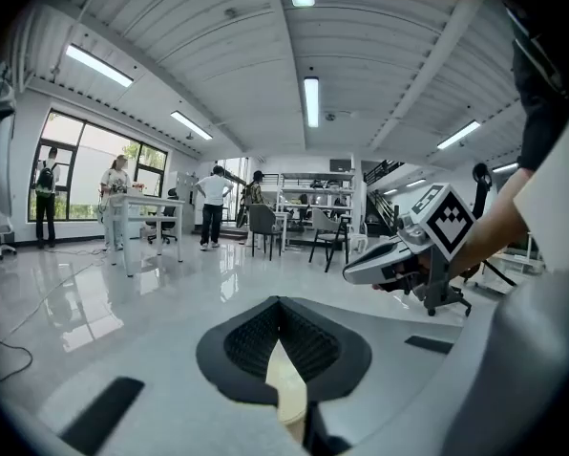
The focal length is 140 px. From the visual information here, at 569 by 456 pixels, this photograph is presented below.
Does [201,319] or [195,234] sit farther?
[195,234]

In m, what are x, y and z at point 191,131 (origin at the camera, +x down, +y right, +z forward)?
(-2.646, -2.509, 3.040)

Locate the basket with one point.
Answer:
(307, 342)

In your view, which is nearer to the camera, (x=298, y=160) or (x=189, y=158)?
(x=189, y=158)

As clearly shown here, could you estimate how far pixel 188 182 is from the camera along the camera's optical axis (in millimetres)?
3834

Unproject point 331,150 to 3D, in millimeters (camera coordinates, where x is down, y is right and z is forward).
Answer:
(-2260, 1402, 3840)

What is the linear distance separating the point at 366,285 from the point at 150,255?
2833 mm

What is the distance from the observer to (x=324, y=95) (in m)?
1.987

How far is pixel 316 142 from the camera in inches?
149.25

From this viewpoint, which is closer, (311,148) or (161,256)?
(161,256)

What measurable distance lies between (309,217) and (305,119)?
2.323 metres

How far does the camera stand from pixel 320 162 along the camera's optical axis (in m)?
5.910

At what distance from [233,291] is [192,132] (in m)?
4.281

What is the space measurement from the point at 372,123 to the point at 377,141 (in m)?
0.563

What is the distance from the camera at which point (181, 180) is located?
356.6cm

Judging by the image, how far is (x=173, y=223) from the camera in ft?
8.818

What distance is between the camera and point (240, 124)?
2.980 metres

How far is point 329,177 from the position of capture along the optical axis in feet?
11.764
